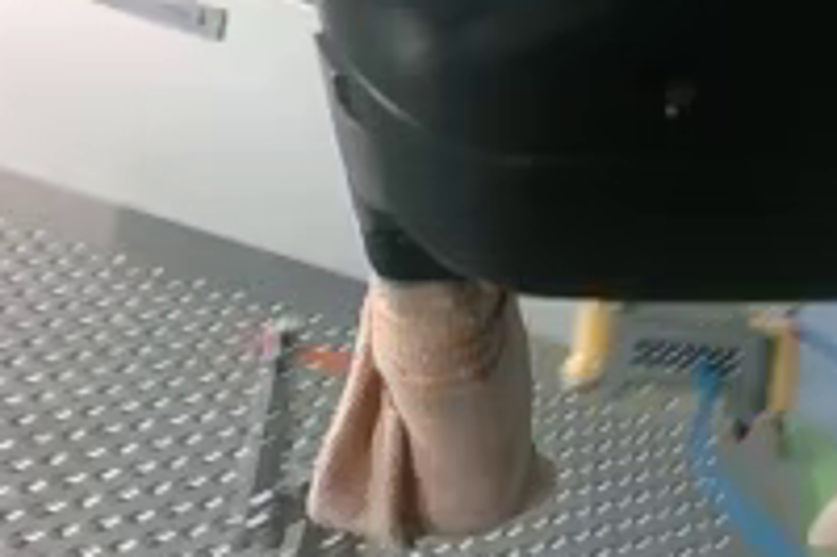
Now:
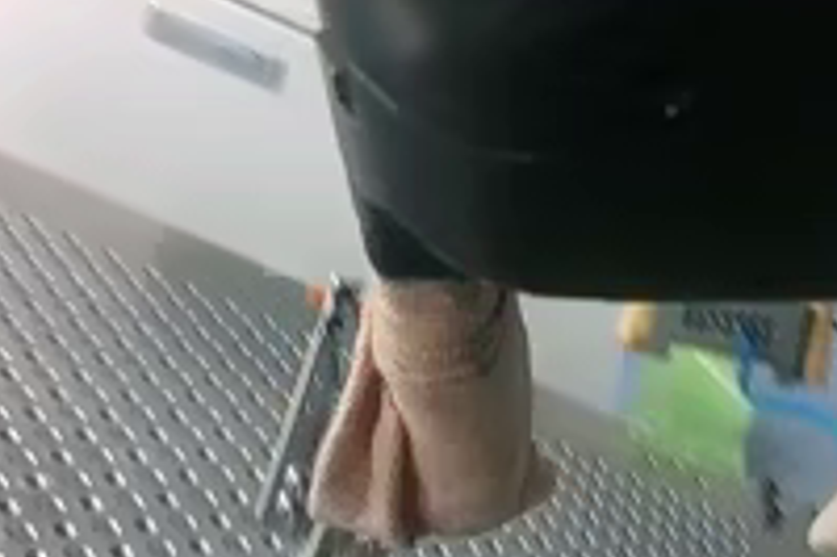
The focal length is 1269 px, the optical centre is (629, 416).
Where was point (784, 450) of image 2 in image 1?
hidden
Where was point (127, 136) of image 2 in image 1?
[77, 107]
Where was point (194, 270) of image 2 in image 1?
[158, 252]
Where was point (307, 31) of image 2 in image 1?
out of view
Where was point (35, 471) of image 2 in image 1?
[29, 476]
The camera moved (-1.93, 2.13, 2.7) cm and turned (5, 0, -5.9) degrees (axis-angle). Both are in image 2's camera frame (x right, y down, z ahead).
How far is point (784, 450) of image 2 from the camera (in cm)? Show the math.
In image 1: hidden, so can't triangulate
Estimated depth ≈ 78.9 cm
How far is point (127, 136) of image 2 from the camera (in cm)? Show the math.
In image 1: (77, 107)
Lens distortion: small
Without the rotation = (77, 107) rotated by (-5, 0, 5.9) degrees = (116, 168)
Disparity in y = 168 − 136 = 32 px
Pixels from centre = 168 − 416 = -248 px
Depth = (focal length × move down − pixels from centre × move ahead) / disparity = (1269 × 2.13 − (-248) × 2.7) / 32 = (2702.97 − (-669.6)) / 32 = 3372.57 / 32 = 105.4 cm
